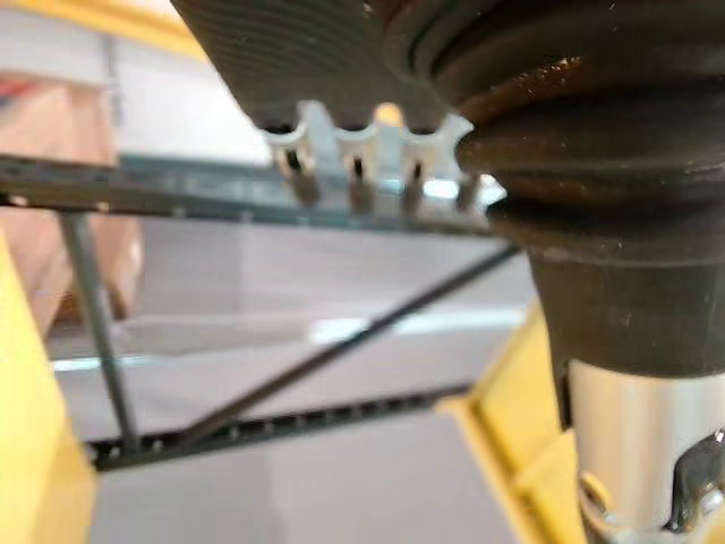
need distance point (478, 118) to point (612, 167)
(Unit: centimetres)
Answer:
My estimate is 2.8 centimetres.
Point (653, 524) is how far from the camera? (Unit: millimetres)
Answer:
Somewhere near 106 millimetres.
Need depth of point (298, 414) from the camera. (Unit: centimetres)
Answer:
62.3 centimetres or so.
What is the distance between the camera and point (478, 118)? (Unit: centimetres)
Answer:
Approximately 7.4 centimetres.
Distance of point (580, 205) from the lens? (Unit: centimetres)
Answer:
7.8 centimetres.
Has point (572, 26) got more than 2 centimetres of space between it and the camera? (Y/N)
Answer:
Y
